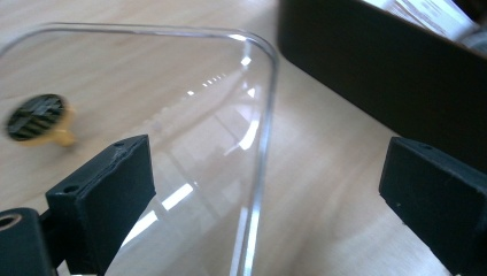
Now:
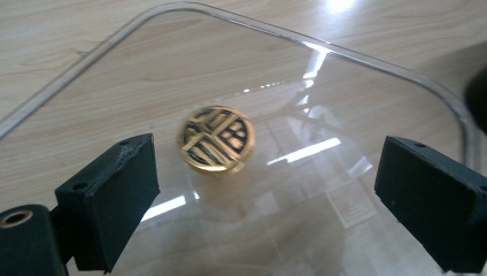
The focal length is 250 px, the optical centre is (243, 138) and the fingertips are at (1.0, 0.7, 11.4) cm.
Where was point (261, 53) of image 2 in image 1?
[112, 49]
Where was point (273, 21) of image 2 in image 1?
[125, 20]
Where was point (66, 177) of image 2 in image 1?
out of view
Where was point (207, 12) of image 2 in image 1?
[63, 28]
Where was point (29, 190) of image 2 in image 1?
out of view
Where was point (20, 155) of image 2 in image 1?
out of view
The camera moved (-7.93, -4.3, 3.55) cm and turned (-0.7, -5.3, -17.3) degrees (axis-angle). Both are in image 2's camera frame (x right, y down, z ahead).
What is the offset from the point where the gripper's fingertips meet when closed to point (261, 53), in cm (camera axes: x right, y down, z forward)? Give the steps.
In image 1: (112, 49)
Lens distortion: small
Corrected for the turn = (112, 49) rotated by (0.7, 5.3, 17.3) degrees = (170, 18)
Disparity in x = 170 - 261 = -91 px
Pixels from centre = 170 - 243 = -73 px
Depth = (focal length · move right - pixels from centre · move ahead) / disparity = (250 · (-7.93) - (-73) · 3.55) / (-91) = (-1982.5 - (-259.15)) / (-91) = -1723.35 / (-91) = 18.9 cm
Right of the camera = (x - centre x) · depth / focal length = (261 - 243) · 18.9 / 250 = 1.4 cm
Down from the camera = (y - centre y) · depth / focal length = (53 - 138) · 18.9 / 250 = -6.4 cm
Offset = (right, down, depth) - fingertips = (1.4, -6.4, 18.9) - (1.0, 0.7, 11.4) = (0.4, -7.1, 7.5) cm
Between the fingers? no
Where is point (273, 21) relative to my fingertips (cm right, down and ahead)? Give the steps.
In image 1: (125, 20)
Lens distortion: small
Corrected for the turn = (125, 20) rotated by (0.7, 5.3, 17.3) degrees = (190, -6)
Disparity in x = 190 - 273 = -83 px
Pixels from centre = 190 - 243 = -53 px
Depth = (focal length · move right - pixels from centre · move ahead) / disparity = (250 · (-7.93) - (-53) · 3.55) / (-83) = (-1982.5 - (-188.15)) / (-83) = -1794.35 / (-83) = 21.6 cm
Right of the camera = (x - centre x) · depth / focal length = (273 - 243) · 21.6 / 250 = 2.6 cm
Down from the camera = (y - centre y) · depth / focal length = (21 - 138) · 21.6 / 250 = -10.1 cm
Offset = (right, down, depth) - fingertips = (2.6, -10.1, 21.6) - (1.0, 0.7, 11.4) = (1.6, -10.8, 10.2) cm
Between the fingers? no
